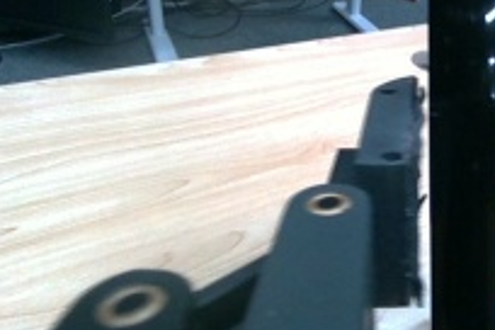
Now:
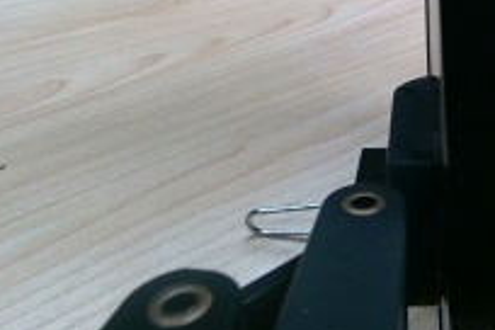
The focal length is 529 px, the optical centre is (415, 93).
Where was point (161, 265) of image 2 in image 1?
out of view
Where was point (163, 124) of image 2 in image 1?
hidden
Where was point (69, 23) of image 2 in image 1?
[243, 169]
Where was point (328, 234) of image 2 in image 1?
on the gripper
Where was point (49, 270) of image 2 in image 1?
out of view
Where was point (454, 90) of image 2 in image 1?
on the gripper
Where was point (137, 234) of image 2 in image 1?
out of view
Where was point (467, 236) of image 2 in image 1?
on the gripper
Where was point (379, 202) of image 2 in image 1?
on the gripper
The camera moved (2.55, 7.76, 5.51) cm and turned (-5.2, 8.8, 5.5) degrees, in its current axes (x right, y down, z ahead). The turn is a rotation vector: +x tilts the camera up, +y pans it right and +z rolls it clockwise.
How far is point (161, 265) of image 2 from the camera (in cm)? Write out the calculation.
Same point in image 1: out of view, so can't triangulate
Estimated depth ≈ 18.9 cm
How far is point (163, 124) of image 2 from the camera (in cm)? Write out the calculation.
Same point in image 1: hidden, so can't triangulate
Estimated depth ≈ 24.9 cm
